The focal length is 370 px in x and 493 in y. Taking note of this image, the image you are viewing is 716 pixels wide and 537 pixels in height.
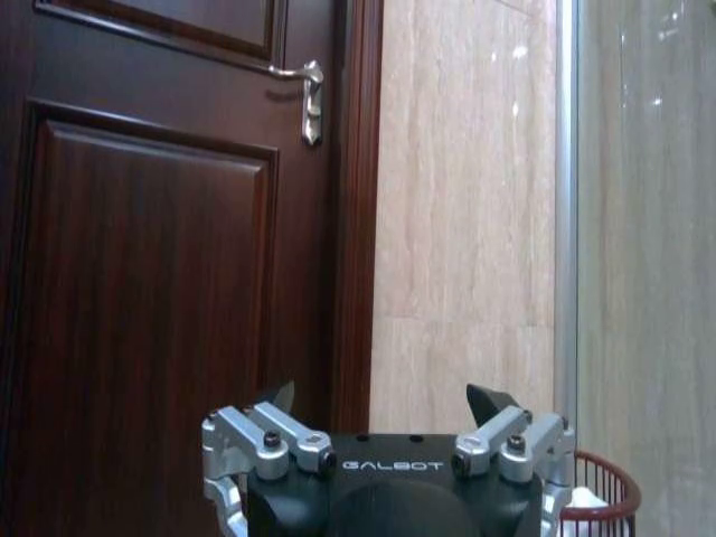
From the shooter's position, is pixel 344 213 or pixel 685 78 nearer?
pixel 344 213

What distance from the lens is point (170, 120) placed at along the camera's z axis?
725mm

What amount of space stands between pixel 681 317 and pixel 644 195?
30.8 centimetres

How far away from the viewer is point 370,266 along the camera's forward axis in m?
0.726

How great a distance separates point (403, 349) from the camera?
0.763 metres

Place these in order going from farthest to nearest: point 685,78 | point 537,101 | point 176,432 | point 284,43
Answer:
point 685,78
point 537,101
point 284,43
point 176,432

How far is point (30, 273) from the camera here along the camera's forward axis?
2.092 feet

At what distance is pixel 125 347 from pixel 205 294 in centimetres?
15.8

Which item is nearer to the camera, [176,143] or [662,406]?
[176,143]

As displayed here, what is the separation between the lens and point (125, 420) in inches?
26.75

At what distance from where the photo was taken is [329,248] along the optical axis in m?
0.788

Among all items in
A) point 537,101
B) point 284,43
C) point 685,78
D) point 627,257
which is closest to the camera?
point 284,43

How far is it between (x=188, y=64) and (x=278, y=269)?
0.364m

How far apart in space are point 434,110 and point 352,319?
1.337ft

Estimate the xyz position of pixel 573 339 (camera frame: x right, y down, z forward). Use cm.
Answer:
(51.1, 12.4, 88.7)

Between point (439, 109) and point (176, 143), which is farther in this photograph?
point (439, 109)

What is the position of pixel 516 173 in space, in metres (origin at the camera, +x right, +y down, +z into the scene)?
(0.376, -0.183, 0.899)

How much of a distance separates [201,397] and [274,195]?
0.347 metres

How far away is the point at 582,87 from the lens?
0.947m

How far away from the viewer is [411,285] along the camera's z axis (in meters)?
0.778

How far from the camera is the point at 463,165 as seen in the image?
2.770 ft

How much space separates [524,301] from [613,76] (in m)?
0.601

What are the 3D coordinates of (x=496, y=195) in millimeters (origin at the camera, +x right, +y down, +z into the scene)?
(316, -139, 872)
